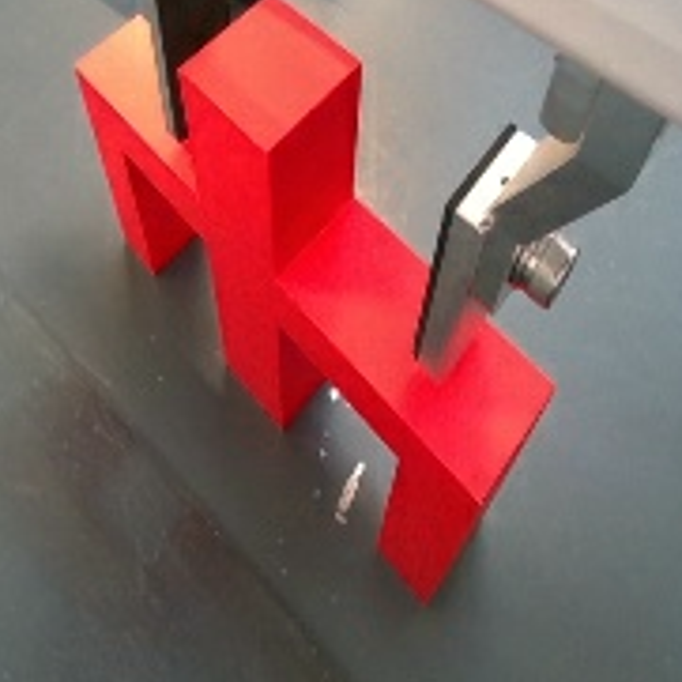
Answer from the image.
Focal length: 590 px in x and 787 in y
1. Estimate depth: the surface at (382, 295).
approximately 148 millimetres
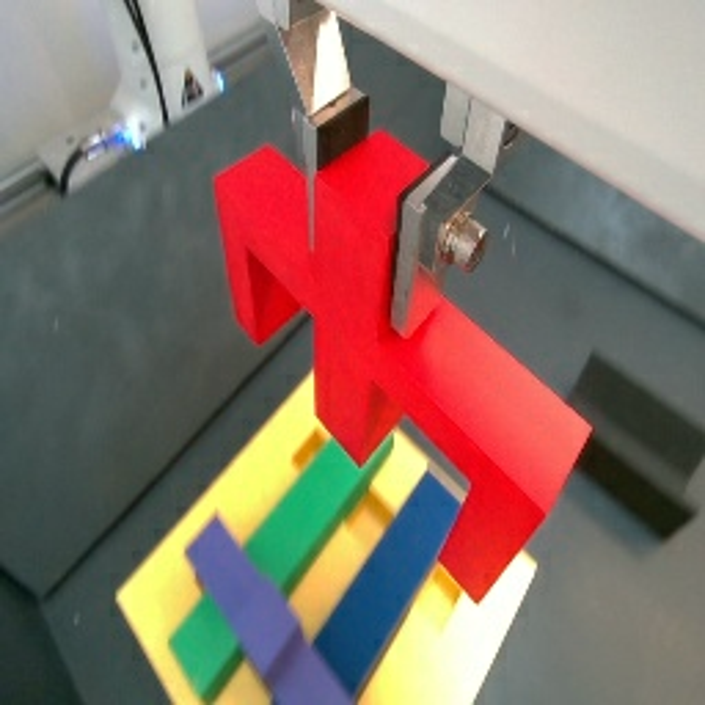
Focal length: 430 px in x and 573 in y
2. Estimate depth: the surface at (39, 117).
approximately 669 millimetres
